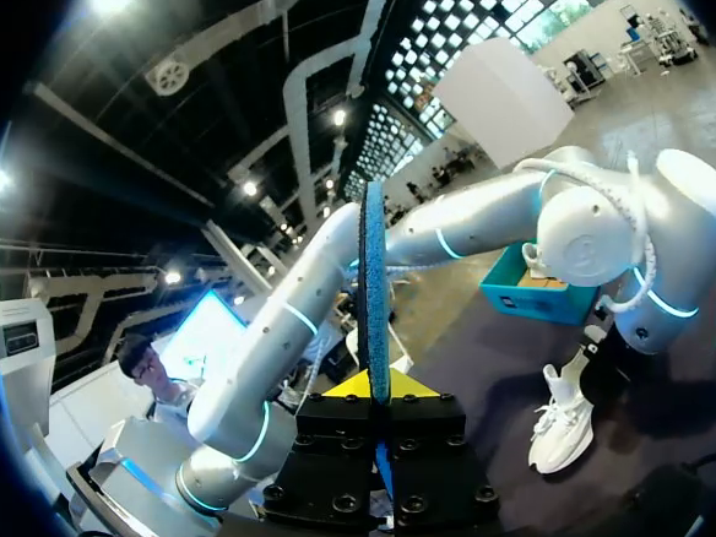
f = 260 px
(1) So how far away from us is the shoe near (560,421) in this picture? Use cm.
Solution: Approx. 28 cm.
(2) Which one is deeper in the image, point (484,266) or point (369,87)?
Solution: Point (369,87).
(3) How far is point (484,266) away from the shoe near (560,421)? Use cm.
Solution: Approx. 283 cm.
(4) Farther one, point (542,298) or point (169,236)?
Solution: Point (169,236).
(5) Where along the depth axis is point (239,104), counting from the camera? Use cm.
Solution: Approx. 448 cm.
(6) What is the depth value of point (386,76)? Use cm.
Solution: Approx. 615 cm.
